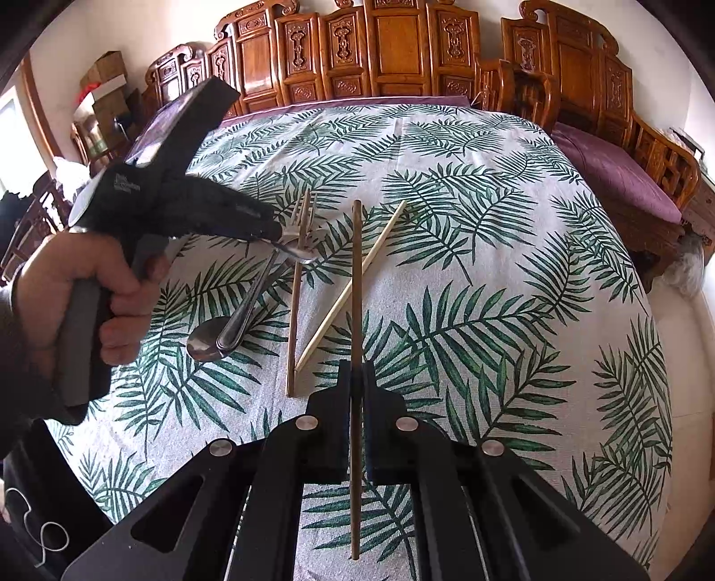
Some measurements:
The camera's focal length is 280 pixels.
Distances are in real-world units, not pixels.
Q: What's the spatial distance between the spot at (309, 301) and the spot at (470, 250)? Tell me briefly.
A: About 143 mm apart.
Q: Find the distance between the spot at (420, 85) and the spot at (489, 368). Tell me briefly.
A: approx 1221 mm
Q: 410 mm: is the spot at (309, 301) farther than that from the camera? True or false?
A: false
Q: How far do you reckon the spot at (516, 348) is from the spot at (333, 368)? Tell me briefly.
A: Best guess: 127 mm.
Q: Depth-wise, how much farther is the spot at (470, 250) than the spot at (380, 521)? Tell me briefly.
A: The spot at (470, 250) is 105 mm farther back.
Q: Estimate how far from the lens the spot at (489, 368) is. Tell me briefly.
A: I'd estimate 162 mm.
